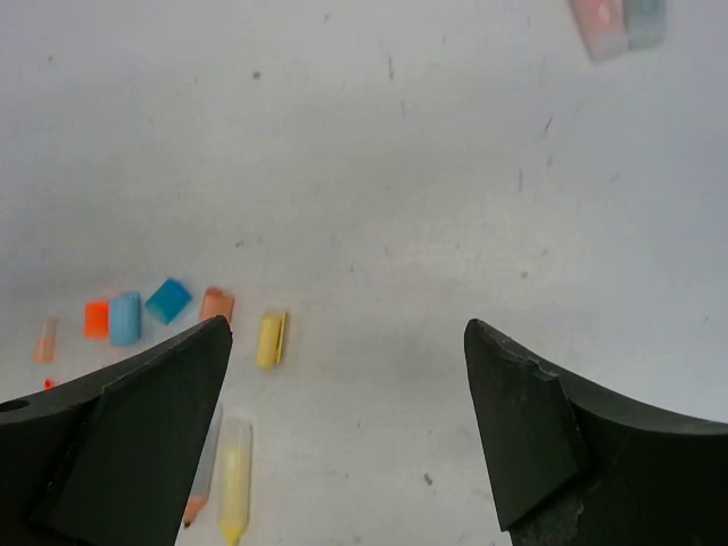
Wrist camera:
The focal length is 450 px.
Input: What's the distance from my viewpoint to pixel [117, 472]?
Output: 84 millimeters
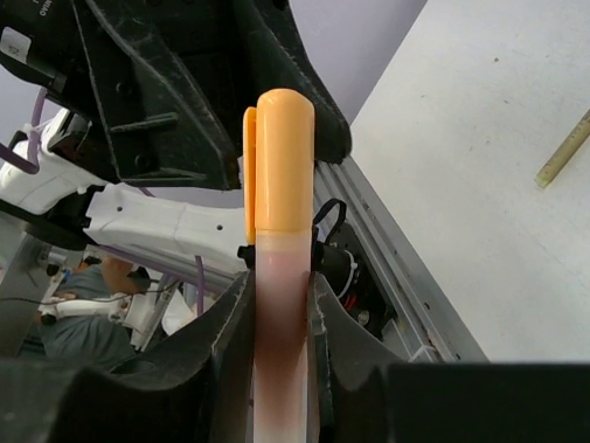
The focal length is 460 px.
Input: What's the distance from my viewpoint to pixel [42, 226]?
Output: 502 millimeters
